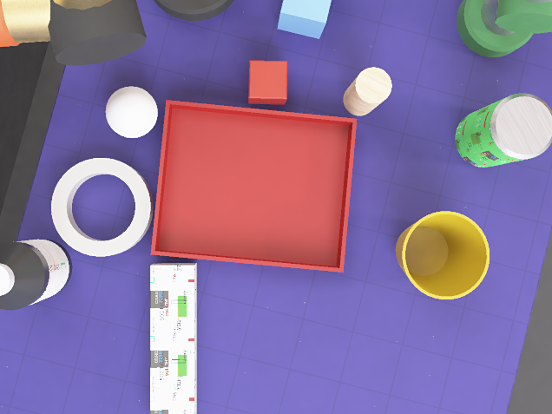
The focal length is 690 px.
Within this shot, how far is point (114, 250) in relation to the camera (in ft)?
2.50

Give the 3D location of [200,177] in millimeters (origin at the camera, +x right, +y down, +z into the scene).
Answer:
(-86, -34, 789)

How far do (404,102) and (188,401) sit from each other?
0.42 m

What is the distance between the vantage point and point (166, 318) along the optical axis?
0.75 meters

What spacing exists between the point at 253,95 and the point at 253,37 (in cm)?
8.5

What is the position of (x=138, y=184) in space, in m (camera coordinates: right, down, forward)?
(-0.153, -0.025, 0.764)

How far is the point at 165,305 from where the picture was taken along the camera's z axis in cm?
75.1

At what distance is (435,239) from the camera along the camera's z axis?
0.80 m

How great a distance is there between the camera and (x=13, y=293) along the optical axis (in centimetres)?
64.8

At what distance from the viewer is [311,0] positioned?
2.409 ft

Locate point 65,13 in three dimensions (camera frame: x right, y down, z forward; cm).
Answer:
(-18.6, -17.1, 60.2)

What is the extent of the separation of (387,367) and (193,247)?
0.26 metres

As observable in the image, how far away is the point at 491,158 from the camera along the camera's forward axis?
732mm

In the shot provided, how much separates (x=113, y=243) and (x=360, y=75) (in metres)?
0.33

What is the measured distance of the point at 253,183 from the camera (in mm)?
792

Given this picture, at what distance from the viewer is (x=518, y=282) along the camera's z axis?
2.652 feet
